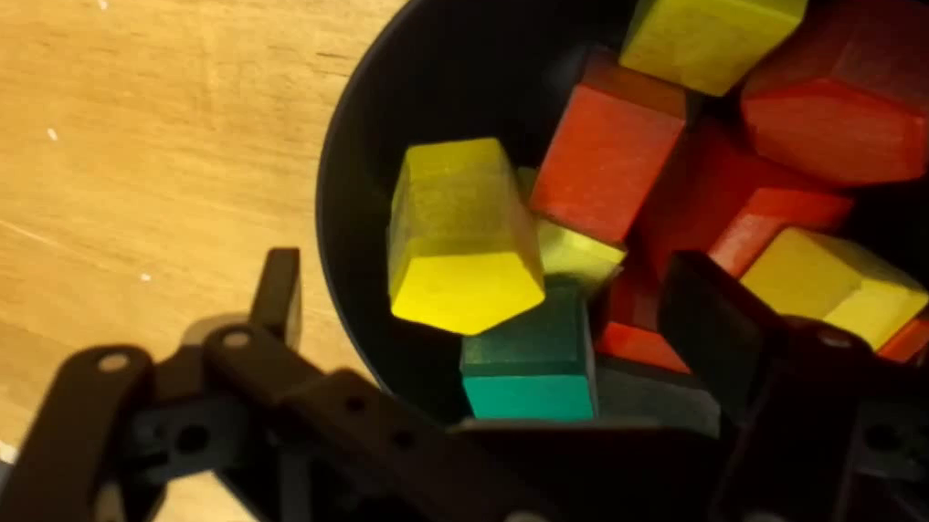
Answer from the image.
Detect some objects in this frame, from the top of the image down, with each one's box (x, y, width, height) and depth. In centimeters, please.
red wooden block: [530, 49, 156, 196], 16.3 cm
red wooden block: [632, 121, 220, 156], 16.9 cm
yellow wooden block: [388, 139, 156, 196], 15.0 cm
yellow wooden block: [516, 167, 111, 129], 18.3 cm
red wooden block: [596, 259, 95, 115], 18.2 cm
green wooden block: [460, 276, 136, 146], 17.1 cm

